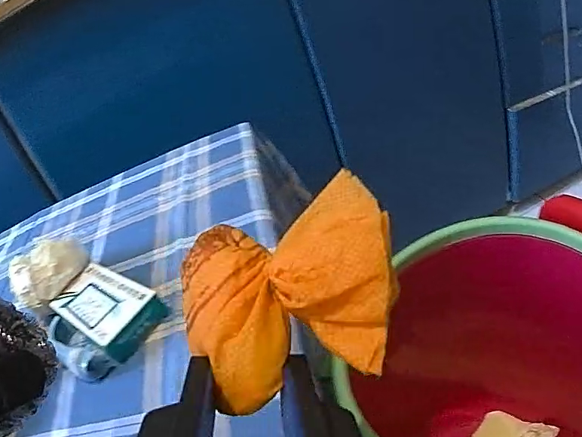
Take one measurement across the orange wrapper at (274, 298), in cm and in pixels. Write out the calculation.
Physical span ≈ 5.7 cm
Endpoints: (185, 326), (391, 263)
Span in the image = √((391 − 185)² + (326 − 263)²) = 215 px
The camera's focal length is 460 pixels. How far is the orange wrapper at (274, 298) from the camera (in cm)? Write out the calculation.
Distance = focal length × physical span ÷ span in the image = 460 × 5.7 ÷ 215 = 12.2 cm
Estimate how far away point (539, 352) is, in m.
0.362
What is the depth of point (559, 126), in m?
0.838
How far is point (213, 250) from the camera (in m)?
0.134
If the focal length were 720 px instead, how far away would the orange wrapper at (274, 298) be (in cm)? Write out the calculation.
Distance = focal length × physical span ÷ span in the image = 720 × 5.7 ÷ 215 = 19.1 cm
